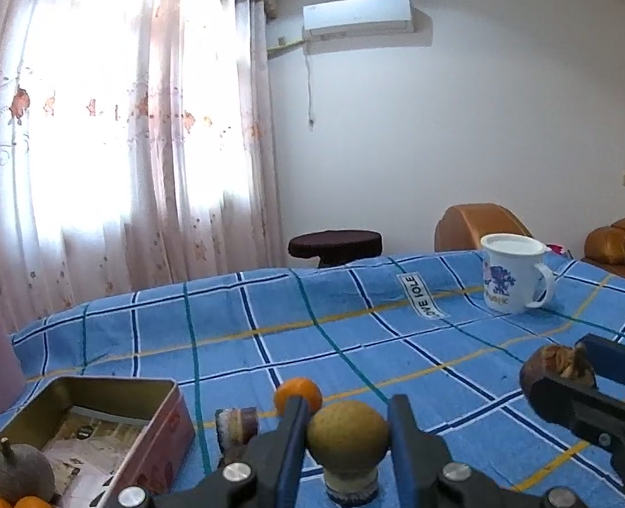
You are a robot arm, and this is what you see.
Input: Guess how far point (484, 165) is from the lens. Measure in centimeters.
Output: around 231.9 centimeters
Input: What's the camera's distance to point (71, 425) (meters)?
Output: around 0.244 meters
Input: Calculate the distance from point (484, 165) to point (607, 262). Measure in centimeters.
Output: around 115.7 centimeters
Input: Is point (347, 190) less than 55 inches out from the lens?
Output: no
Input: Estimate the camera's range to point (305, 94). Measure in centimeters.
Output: around 256.3 centimeters
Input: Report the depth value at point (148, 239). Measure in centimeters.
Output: around 136.6 centimeters
